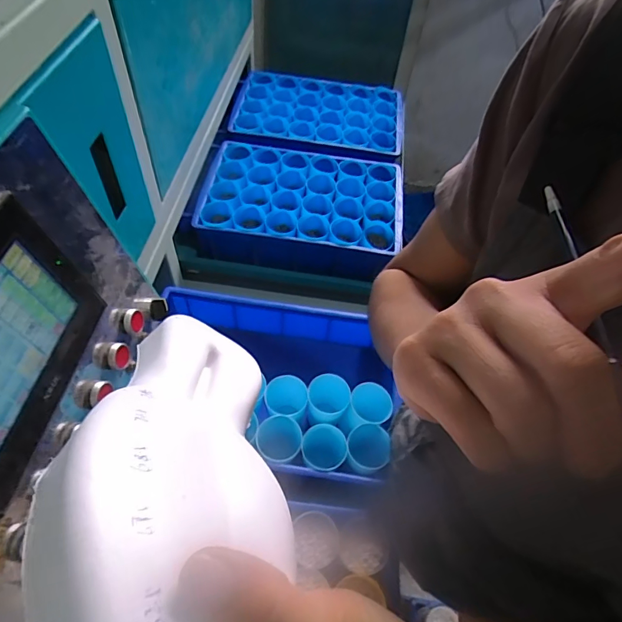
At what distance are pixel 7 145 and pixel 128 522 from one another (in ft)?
1.071

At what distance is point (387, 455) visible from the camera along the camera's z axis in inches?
23.66

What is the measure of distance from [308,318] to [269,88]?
0.647m

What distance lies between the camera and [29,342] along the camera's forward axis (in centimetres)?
35.3

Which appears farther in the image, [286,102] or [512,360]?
[286,102]

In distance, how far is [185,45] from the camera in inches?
27.20

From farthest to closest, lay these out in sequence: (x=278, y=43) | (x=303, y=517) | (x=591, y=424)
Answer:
(x=278, y=43)
(x=303, y=517)
(x=591, y=424)

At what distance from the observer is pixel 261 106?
1.027m

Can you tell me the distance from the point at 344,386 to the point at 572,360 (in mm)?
537

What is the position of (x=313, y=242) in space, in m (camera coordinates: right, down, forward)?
(0.005, -0.129, 0.818)

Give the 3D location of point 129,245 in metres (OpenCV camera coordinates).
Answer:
(-0.252, -0.091, 0.604)

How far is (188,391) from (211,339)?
0.064 metres

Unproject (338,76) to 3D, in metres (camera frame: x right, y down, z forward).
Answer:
(0.097, -0.829, 1.536)

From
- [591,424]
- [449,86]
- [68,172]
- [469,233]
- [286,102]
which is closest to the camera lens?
[591,424]

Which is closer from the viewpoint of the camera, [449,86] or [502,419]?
[502,419]

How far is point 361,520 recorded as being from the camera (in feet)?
1.807

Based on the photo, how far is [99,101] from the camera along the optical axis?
473mm

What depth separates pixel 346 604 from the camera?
0.145 metres

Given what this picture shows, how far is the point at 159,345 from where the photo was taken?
0.277 m

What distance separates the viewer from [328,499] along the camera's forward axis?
56.3cm

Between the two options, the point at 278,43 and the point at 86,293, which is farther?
the point at 278,43

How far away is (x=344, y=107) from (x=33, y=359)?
0.919 m

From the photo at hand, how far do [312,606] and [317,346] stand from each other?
2.242 ft
